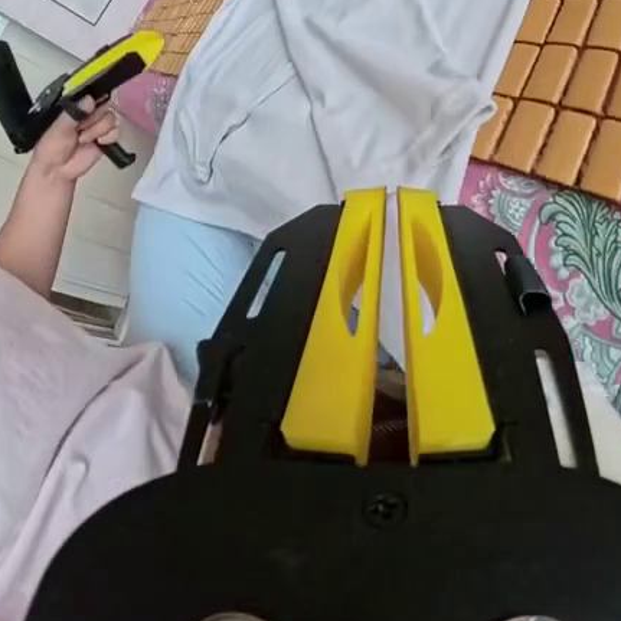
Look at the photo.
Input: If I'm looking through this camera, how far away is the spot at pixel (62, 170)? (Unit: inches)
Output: roughly 15.2in
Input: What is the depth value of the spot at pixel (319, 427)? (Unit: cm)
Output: roughly 6.8cm
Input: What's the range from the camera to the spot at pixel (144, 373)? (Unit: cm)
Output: roughly 37.6cm
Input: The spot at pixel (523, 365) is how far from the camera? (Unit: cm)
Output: roughly 6.7cm
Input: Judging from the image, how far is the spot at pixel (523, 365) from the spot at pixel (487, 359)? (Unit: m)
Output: roughly 0.007m
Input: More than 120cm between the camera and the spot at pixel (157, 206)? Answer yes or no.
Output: no
